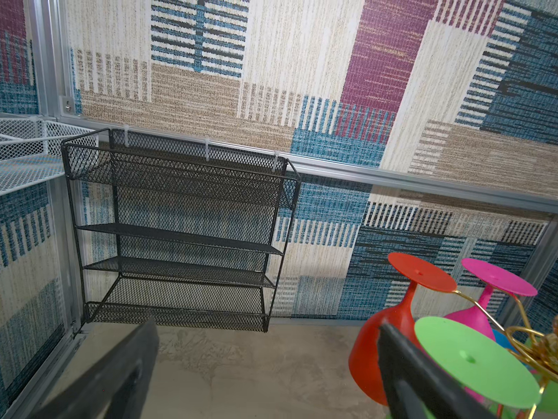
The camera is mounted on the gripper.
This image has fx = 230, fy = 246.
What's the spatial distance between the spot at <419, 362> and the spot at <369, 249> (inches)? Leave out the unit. 23.1
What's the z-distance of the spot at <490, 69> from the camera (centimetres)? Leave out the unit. 50.6
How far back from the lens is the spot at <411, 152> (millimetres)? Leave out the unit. 549
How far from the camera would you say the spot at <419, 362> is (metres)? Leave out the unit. 0.079
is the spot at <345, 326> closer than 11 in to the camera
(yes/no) No.
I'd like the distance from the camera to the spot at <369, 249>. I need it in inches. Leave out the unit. 24.9
